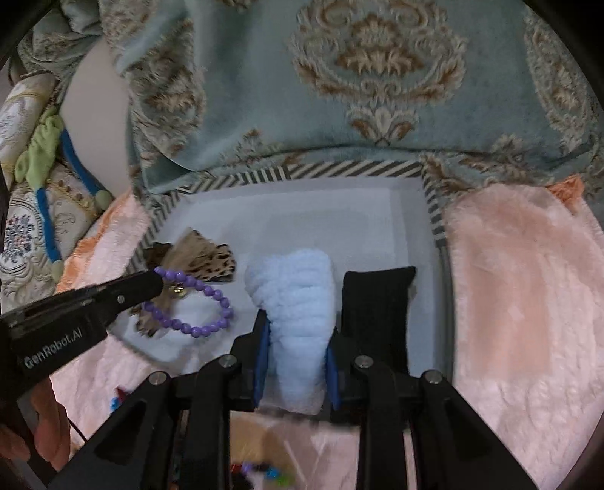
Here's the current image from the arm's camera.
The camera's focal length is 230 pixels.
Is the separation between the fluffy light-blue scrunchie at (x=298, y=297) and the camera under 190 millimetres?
Yes.
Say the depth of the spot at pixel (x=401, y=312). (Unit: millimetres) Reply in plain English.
127 millimetres from the camera.
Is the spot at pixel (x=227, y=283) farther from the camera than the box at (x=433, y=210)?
Yes.
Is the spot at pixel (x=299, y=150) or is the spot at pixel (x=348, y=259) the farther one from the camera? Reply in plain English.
It would be the spot at pixel (x=299, y=150).
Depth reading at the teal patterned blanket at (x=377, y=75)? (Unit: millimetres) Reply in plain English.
Around 182 millimetres.
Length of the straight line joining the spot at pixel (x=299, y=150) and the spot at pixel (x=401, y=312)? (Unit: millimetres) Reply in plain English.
220 millimetres
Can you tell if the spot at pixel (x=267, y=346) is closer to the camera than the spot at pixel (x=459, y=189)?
Yes.
